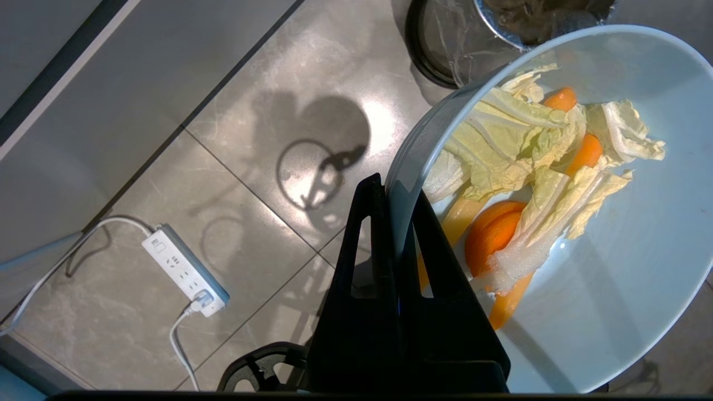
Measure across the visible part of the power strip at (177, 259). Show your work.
True span ≈ 21.0 cm
Opposite edges: (153, 233), (221, 309)
Span in the image = √((221 − 153)² + (309 − 233)²) = 102 px
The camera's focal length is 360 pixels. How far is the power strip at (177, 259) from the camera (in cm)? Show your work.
Depth = focal length × true span ÷ span in the image = 360 × 21.0 ÷ 102 = 74.1 cm
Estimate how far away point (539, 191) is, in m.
0.119
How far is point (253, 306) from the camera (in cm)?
81.8
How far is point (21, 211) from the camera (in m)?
0.427
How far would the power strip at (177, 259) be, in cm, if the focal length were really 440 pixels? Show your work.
Depth = focal length × true span ÷ span in the image = 440 × 21.0 ÷ 102 = 90.6 cm
